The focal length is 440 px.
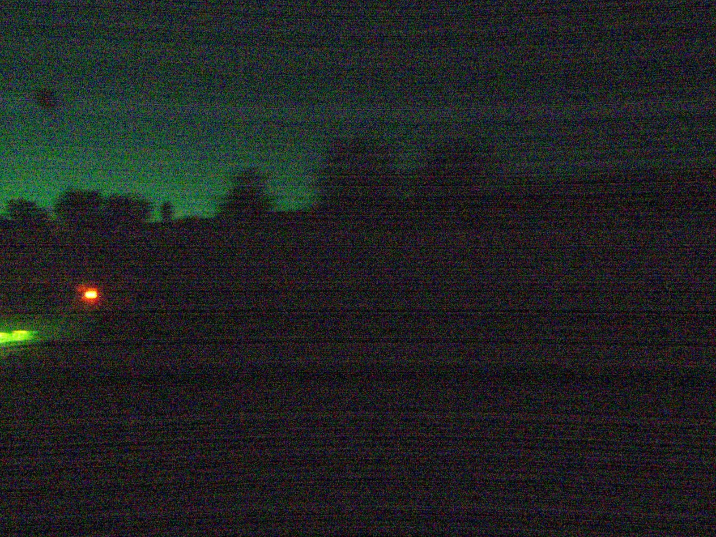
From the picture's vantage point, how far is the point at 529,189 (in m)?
17.3

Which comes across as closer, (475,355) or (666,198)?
(475,355)

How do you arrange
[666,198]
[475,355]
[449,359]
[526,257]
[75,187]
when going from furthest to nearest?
[75,187], [666,198], [526,257], [475,355], [449,359]

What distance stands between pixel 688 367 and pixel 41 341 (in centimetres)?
977

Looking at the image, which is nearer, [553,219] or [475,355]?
[475,355]

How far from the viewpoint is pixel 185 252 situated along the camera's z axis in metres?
27.9

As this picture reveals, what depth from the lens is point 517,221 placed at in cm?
1752

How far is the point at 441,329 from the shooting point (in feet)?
40.5

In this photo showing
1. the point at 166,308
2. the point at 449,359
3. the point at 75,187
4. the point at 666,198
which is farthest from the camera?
the point at 75,187

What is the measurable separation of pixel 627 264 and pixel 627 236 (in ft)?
8.62

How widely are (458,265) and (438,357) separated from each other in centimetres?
743

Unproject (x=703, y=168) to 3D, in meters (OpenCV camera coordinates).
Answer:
(19.47, -5.44, 23.92)

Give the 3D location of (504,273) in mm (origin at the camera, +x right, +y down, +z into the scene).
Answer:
(4751, 153, 14011)

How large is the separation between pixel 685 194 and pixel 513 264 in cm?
1385

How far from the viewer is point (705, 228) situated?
13659 mm

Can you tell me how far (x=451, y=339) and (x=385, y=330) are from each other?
2.61 meters

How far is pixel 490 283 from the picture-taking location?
551 inches

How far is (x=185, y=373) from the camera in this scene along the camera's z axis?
24.0 ft

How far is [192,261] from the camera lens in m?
26.3

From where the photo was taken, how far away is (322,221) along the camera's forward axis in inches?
934

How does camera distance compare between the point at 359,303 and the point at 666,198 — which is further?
the point at 666,198

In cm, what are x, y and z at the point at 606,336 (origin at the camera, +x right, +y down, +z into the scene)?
(591, 155, 1013)

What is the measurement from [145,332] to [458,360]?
30.8ft
